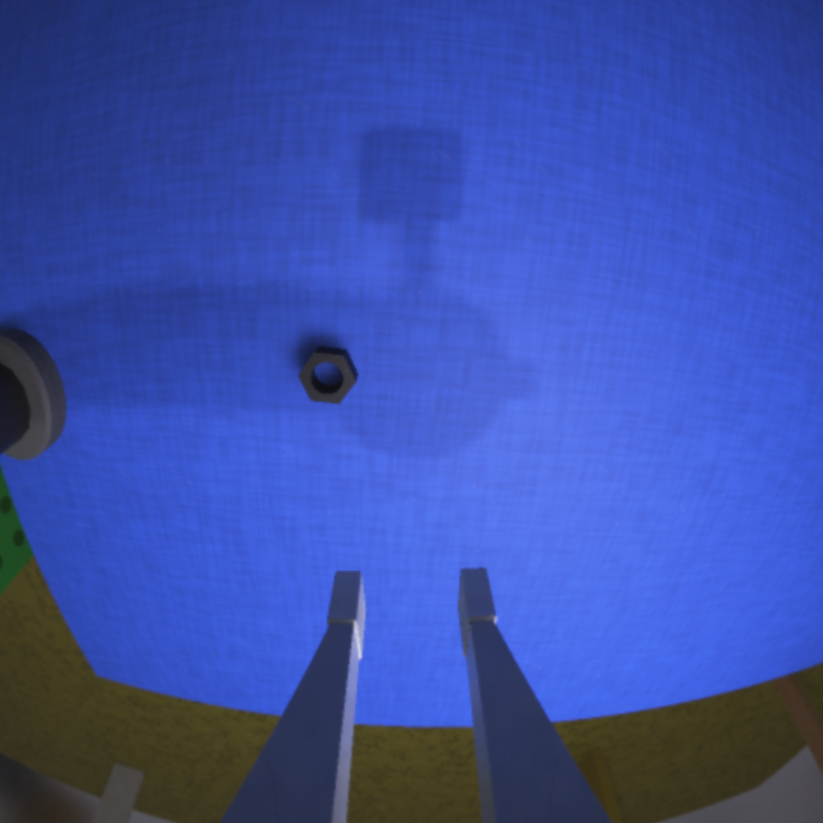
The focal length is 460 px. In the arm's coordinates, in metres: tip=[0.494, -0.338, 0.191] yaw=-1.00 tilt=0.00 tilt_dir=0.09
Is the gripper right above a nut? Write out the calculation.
Nut: pixel (322, 388)
Where the gripper would land: (406, 403)
Offset right in the image ≈ -0.043 m
Offset up in the image ≈ 0.012 m
Image right, in the arm's axes = (cos(yaw), sin(yaw)) = (cos(-1.00), sin(-1.00)) = (0.540, -0.841)
Image up, in the arm's axes = (-sin(yaw), cos(yaw)) = (0.841, 0.540)
Move = offset right × image right + offset up × image up = -0.043 × (0.540, -0.841) + 0.012 × (0.841, 0.540) = (-0.013, 0.043) m
Goal = tip + move = (0.494, -0.338) + (-0.013, 0.043) = (0.481, -0.295) m
Distance to move = √((-0.013)² + 0.043²) = 0.045 m
Lined up (within 0.02 m)? 0.045 ≥ 0.02, so no
